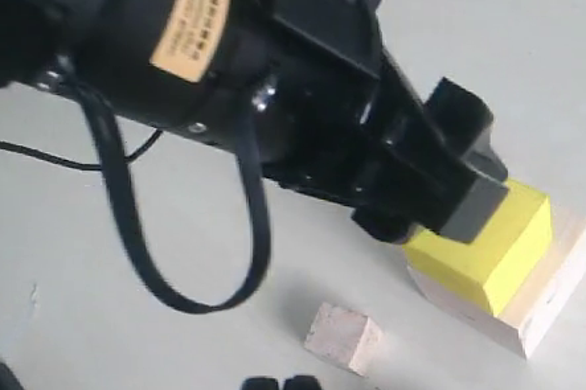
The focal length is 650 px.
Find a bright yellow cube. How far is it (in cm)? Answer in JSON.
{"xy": [484, 270], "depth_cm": 34.4}
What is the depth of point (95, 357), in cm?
61.1
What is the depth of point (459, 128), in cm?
25.2
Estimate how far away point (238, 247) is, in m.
0.591
